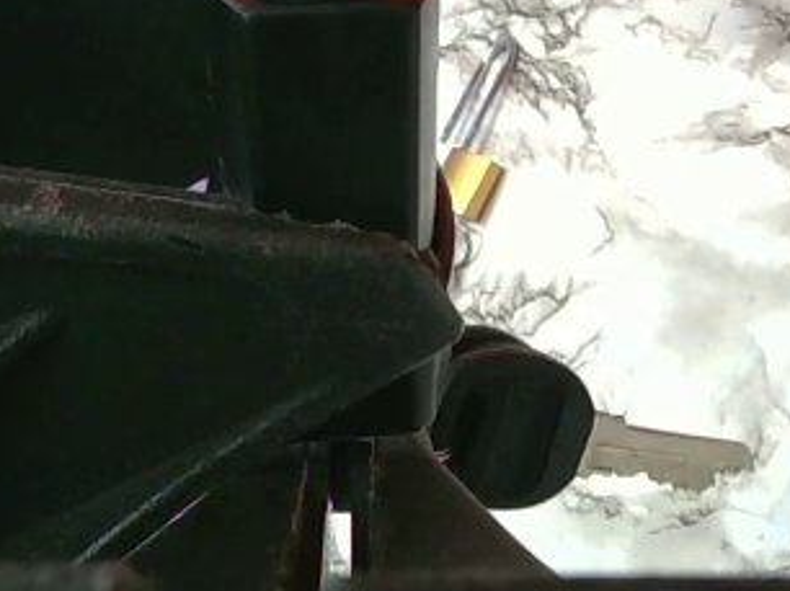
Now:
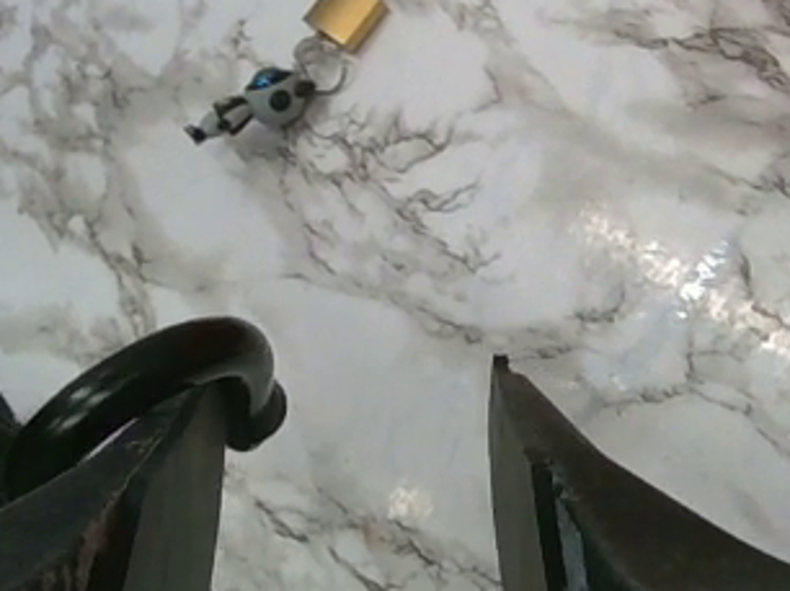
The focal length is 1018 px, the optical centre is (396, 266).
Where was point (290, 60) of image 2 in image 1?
[427, 241]
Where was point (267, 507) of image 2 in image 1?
out of view
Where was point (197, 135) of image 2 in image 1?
hidden
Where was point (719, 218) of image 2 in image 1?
out of view
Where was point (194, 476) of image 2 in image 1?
on the gripper
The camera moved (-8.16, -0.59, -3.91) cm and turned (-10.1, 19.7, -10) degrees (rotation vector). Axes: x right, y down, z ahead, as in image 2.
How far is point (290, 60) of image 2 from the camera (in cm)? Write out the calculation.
Same point in image 1: (427, 241)
Lens distortion: small
Corrected for the turn = (427, 241) rotated by (10.1, -19.7, 10) degrees = (85, 26)
Parallax in x = 85 - 290 = -205 px
Pixels from centre = 85 - 396 = -311 px
Depth = (focal length * move right - pixels from centre * move ahead) / parallax = (1018 * (-8.16) - (-311) * (-3.91)) / (-205) = (-8306.88 - 1216.01) / (-205) = -9522.89 / (-205) = 46.5 cm
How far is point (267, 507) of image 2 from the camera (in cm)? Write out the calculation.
Same point in image 1: out of view, so can't triangulate
Depth by eye ~ 39.6 cm
